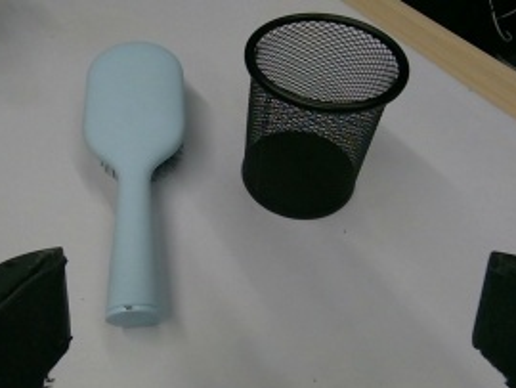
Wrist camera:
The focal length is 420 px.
<question>Which is safer from a crop that removes the top part of the photo, the handle @ (x=132, y=310) or the brush @ (x=134, y=81)?</question>
<answer>the handle</answer>
<question>For someone facing the lens head-on, which arm, right or left, would have to reach across their body to touch the brush @ (x=134, y=81)?</question>
<answer>left</answer>
